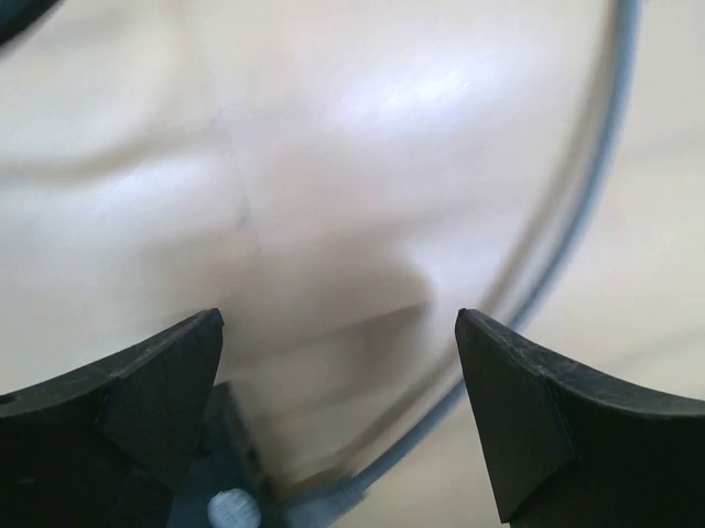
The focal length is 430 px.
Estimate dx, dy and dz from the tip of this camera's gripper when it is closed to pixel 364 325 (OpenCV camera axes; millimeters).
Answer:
(9, 4, 11)

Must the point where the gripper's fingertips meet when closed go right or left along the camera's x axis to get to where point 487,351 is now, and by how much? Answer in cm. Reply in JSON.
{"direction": "right", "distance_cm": 4.1}

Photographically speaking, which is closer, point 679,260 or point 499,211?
point 499,211

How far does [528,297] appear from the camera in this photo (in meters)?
0.173

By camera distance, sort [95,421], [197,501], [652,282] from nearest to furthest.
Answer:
[95,421] → [197,501] → [652,282]

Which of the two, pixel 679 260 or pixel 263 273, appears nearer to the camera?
pixel 263 273

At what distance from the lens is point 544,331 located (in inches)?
7.01

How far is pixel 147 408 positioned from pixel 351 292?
0.079 m

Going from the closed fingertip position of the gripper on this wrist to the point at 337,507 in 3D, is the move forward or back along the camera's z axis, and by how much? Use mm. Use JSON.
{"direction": "forward", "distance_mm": 23}

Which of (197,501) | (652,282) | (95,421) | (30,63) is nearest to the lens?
(95,421)

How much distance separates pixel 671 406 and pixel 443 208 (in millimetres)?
105

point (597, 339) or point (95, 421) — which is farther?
point (597, 339)

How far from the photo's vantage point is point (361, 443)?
172mm

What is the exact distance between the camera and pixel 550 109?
0.157 metres

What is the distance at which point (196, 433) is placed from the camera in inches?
4.94

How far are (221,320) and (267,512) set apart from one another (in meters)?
0.074

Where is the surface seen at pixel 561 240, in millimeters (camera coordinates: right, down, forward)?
(82, -12, 170)

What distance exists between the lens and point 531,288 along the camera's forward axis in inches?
6.78

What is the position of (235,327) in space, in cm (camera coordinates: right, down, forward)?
(-4.2, 2.0, 15.1)

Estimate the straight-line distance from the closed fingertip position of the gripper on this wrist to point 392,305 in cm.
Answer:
2.3

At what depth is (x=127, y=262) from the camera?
0.139m

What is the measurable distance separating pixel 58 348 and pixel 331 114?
0.118m

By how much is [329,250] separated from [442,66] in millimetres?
74

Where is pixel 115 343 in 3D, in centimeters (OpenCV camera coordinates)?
(-8.1, 2.5, 14.3)

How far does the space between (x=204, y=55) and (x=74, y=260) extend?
76 mm

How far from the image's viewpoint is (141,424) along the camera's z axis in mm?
93

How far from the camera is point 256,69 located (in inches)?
5.29
